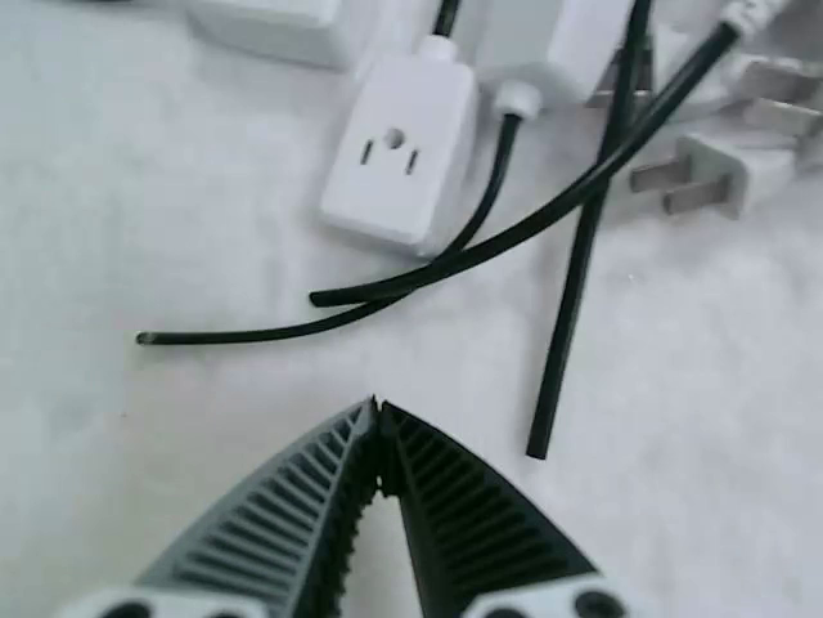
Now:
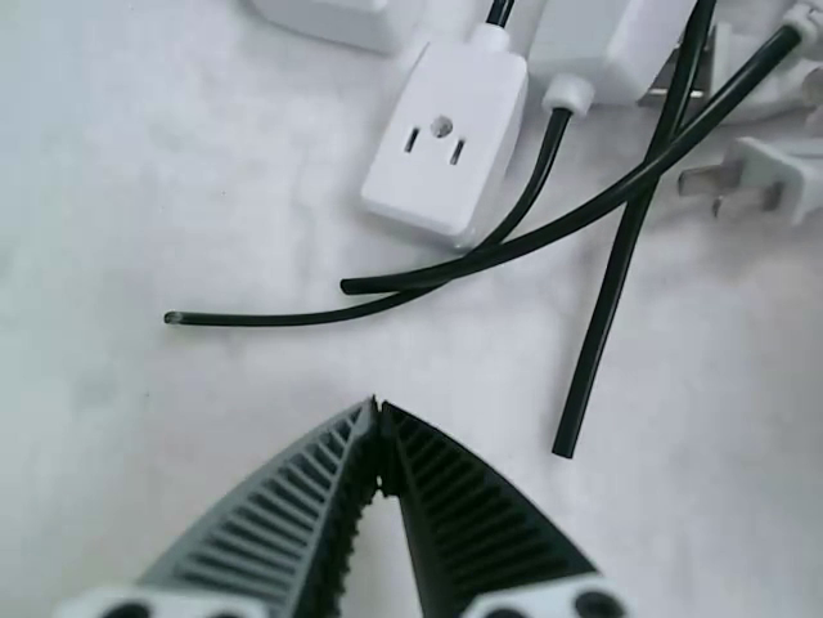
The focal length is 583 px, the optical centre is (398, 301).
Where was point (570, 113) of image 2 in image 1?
[519, 119]
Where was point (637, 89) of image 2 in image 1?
[582, 92]
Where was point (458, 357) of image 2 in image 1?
[428, 364]
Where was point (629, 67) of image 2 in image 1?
[572, 71]
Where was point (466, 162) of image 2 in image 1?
[421, 172]
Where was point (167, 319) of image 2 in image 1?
[140, 340]
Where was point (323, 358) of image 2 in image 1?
[295, 373]
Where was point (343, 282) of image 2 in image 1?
[313, 295]
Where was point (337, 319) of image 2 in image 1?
[309, 332]
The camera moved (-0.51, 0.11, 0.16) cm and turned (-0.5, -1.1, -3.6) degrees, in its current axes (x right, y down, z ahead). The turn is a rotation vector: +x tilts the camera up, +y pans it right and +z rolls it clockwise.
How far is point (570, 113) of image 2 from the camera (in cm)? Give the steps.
Same point in image 1: (519, 119)
Lens distortion: small
With the camera's turn undone = (519, 119) rotated by (0.5, 1.1, 3.6) degrees = (543, 121)
Shift in x = 543 - 570 = -27 px
Pixels from centre = 543 - 398 = 145 px
Depth = (focal length × move right - pixels from centre × move ahead) / shift = (583 × (-0.51) - 145 × 0.16) / (-27) = (-297.33 - 23.2) / (-27) = -320.53 / (-27) = 11.9 cm
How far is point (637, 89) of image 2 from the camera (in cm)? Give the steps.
Same point in image 1: (582, 92)
Lens distortion: small
With the camera's turn undone = (582, 92) rotated by (0.5, 1.1, 3.6) degrees = (608, 97)
Shift in x = 608 - 637 = -29 px
Pixels from centre = 608 - 398 = 210 px
Depth = (focal length × move right - pixels from centre × move ahead) / shift = (583 × (-0.51) - 210 × 0.16) / (-29) = (-297.33 - 33.6) / (-29) = -330.93 / (-29) = 11.4 cm
